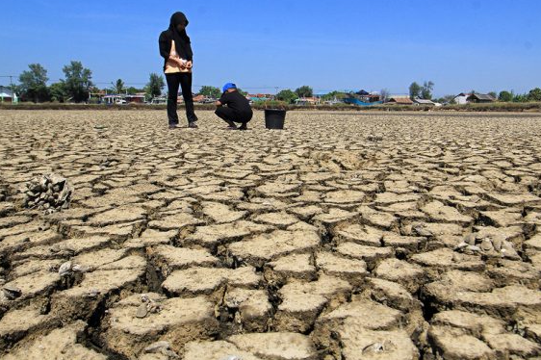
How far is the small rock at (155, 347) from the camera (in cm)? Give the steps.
Edges: (144, 350), (170, 344)
Physical size ≈ 6.3 cm
Size in pixels = sqrt((170 - 144)^2 + (350 - 344)^2) = 27 px
Focal length ≈ 450 px
Depth = focal length * physical size / size in pixels = 450 * 6.3 / 27 = 105.0 cm
